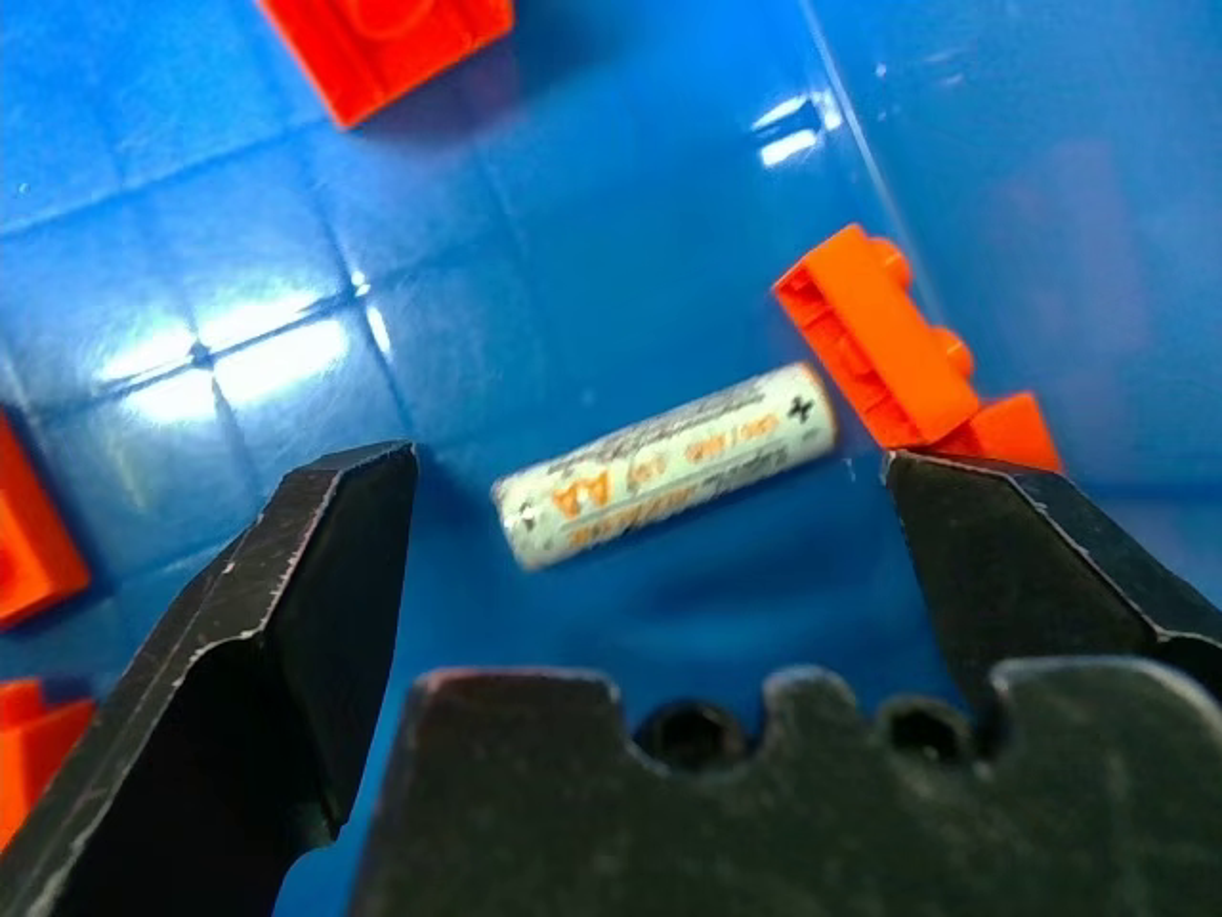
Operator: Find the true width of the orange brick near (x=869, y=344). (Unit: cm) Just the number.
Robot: 1.4
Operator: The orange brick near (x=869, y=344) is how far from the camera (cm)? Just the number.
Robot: 9.6
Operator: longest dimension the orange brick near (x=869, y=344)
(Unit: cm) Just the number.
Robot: 2.9
